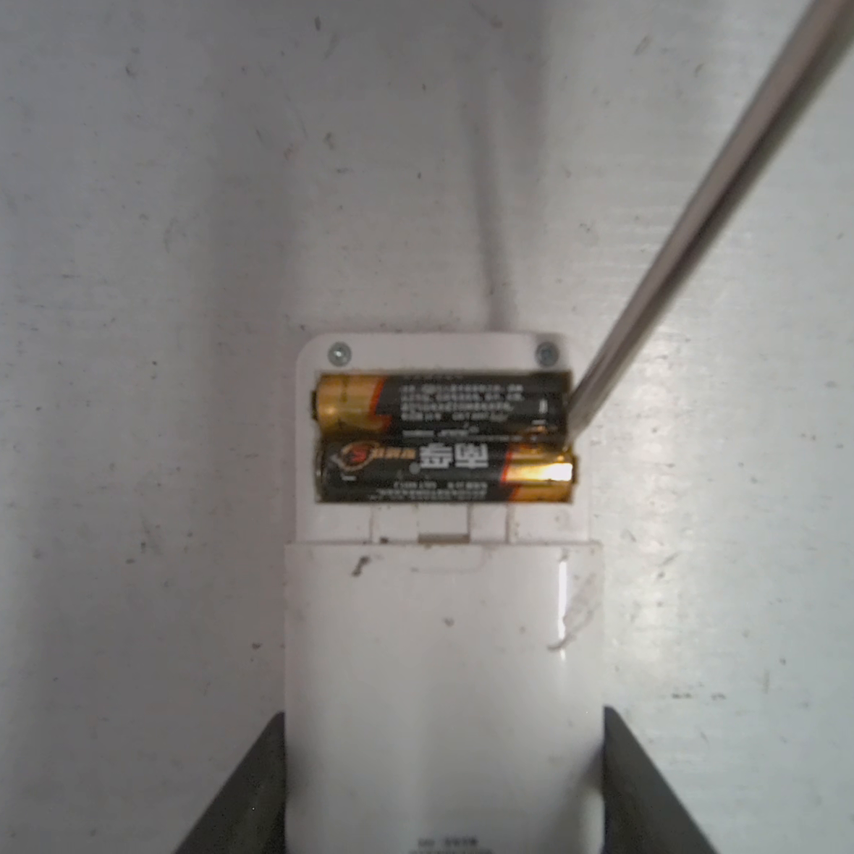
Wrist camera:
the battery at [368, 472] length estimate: 40 mm
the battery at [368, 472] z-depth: 76 mm
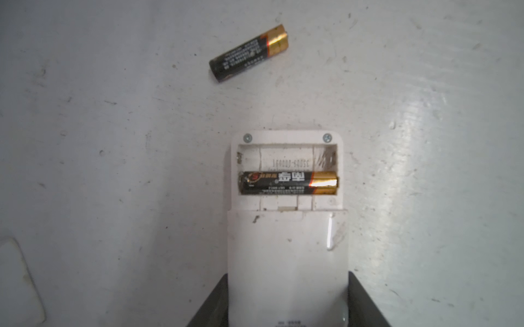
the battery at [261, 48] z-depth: 97 mm
